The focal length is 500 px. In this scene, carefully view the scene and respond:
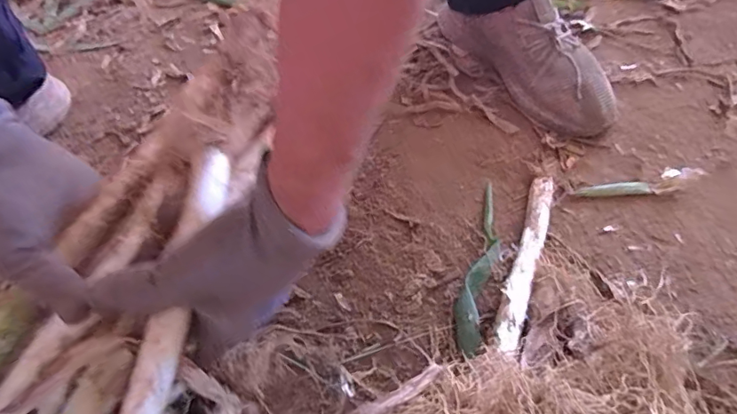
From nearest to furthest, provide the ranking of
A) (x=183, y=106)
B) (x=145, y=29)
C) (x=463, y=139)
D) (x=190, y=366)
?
(x=190, y=366) < (x=183, y=106) < (x=463, y=139) < (x=145, y=29)

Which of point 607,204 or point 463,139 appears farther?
point 463,139

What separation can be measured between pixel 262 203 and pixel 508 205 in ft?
0.97

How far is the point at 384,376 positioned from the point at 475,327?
0.08 metres

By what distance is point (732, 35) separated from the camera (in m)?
0.65

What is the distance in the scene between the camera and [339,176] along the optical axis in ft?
0.84

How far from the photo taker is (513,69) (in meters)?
0.56

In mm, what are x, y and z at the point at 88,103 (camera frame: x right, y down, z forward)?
(-329, -121, 587)

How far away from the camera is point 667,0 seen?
0.69m

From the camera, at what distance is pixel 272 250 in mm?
258

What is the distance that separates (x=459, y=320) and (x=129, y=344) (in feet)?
0.80

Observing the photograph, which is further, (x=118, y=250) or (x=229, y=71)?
(x=229, y=71)

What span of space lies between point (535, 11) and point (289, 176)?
0.41 meters

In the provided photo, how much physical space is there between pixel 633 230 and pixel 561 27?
0.778 feet

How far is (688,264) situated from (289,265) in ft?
1.25

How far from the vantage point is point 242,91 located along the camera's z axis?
37.6 cm

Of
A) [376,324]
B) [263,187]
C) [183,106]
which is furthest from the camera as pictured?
[376,324]

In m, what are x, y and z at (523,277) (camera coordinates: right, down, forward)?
(0.126, 0.057, 0.407)

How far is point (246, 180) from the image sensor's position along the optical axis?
33.9cm

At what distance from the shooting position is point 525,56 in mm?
543

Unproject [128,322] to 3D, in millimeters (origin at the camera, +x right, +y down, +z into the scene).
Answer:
(-139, 67, 289)

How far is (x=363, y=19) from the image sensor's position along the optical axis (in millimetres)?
215

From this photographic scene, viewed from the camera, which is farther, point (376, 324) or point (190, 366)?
point (376, 324)
